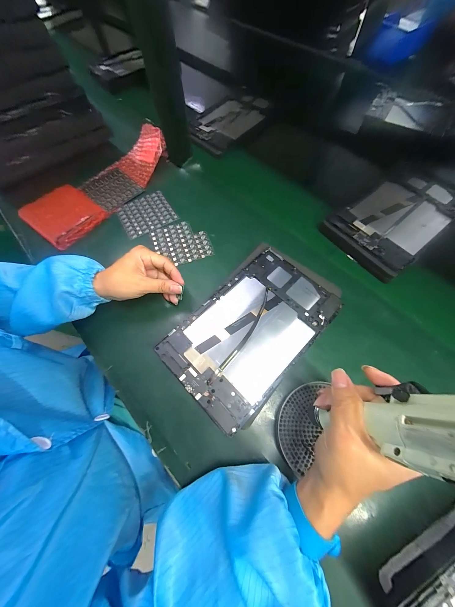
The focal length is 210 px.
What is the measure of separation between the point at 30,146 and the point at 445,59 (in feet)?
3.806

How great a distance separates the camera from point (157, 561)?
0.206m

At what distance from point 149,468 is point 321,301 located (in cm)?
39.0

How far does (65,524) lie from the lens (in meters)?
0.212

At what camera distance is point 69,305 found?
11.15 inches

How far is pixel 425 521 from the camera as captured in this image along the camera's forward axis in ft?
0.783

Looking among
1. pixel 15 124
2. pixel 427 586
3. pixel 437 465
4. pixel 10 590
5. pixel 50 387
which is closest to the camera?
pixel 437 465

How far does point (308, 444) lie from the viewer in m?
0.260

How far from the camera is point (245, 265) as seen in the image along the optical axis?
0.349m

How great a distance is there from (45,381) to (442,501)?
1.626 ft

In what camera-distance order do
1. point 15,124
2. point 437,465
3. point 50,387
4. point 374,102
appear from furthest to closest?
1. point 374,102
2. point 15,124
3. point 50,387
4. point 437,465

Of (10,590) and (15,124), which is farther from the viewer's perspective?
(15,124)

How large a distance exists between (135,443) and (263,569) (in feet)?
0.880

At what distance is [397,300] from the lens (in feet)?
1.132

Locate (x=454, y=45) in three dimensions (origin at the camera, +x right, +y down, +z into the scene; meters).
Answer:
(0.671, -0.763, 0.635)

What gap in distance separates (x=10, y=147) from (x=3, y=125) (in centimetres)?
3.1

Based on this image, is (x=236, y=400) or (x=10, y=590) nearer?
(x=10, y=590)

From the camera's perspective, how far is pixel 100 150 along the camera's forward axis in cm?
47.3

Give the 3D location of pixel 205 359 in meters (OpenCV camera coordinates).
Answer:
(-0.029, 0.075, 0.288)

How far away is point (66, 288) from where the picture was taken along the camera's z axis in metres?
0.268

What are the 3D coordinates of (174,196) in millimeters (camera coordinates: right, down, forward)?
(-111, -222, 446)

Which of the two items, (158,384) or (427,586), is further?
(158,384)

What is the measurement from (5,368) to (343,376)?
35.3cm
